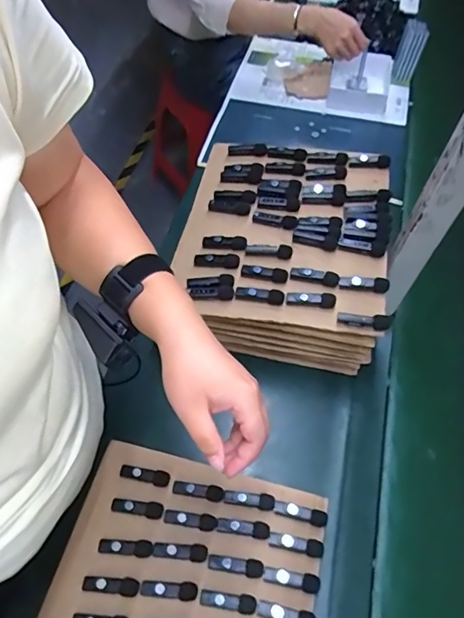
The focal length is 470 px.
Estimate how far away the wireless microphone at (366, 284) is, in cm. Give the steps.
Edge pixels: (338, 281), (389, 286)
Real size parallel to the image plane ~ 6.8 cm
Size in the image = sqrt((389 - 338)**2 + (286 - 281)**2) = 51 px
Depth = focal length * real size / size in the image = 470 * 6.8 / 51 = 62.7 cm
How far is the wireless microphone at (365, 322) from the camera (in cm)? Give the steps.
Edge pixels: (337, 320), (392, 323)
Real size parallel to the image plane ~ 7.1 cm
Size in the image = sqrt((392 - 337)**2 + (323 - 320)**2) = 55 px
Depth = focal length * real size / size in the image = 470 * 7.1 / 55 = 60.7 cm
